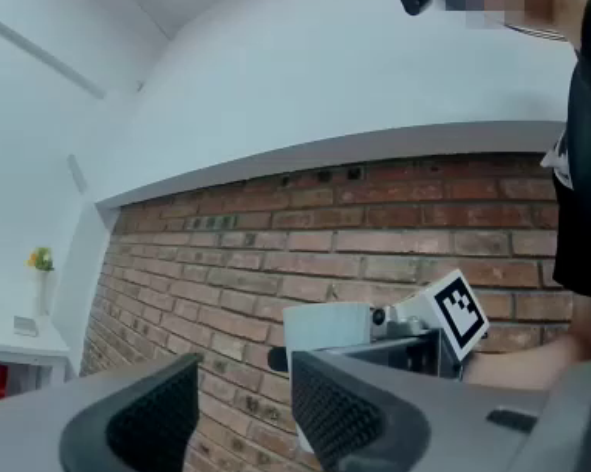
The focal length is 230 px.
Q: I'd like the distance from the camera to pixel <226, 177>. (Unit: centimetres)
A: 65.5 centimeters.
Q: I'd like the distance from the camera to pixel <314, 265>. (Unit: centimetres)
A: 53.7 centimeters.
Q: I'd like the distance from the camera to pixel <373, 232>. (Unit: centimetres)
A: 51.2 centimeters.
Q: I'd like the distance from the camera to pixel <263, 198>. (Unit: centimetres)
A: 66.3 centimeters.
